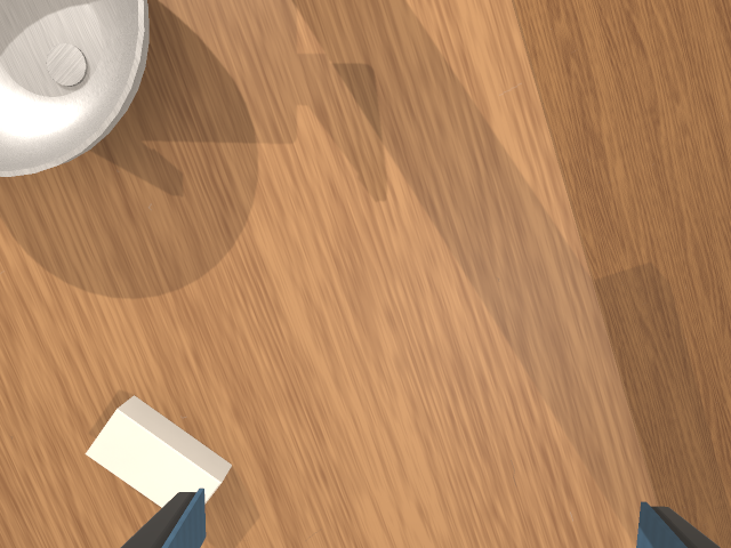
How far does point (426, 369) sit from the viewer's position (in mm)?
336

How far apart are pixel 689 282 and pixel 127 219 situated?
97.3 centimetres

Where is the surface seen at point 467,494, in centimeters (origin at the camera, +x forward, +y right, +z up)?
(34.8, 7.1, -15.3)

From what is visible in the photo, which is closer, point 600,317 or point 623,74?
point 600,317

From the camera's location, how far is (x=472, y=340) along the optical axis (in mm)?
331

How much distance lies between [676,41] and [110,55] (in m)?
0.94

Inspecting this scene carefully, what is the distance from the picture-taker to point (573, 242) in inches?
12.50

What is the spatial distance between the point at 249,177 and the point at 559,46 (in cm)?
77.8

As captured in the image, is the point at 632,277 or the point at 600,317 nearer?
the point at 600,317

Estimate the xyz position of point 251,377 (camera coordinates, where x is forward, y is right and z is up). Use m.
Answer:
(0.343, -0.077, -0.070)

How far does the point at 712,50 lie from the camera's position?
87.4 cm

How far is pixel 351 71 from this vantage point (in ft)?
1.01

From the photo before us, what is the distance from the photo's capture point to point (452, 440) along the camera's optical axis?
0.34 m

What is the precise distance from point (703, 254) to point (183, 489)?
3.177 ft

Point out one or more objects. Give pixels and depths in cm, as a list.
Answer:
- coin (66,64): 31.1 cm
- block (155,454): 33.0 cm
- bowl (53,106): 31.7 cm

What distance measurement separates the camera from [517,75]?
30.4 cm

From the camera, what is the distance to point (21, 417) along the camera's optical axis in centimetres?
35.7
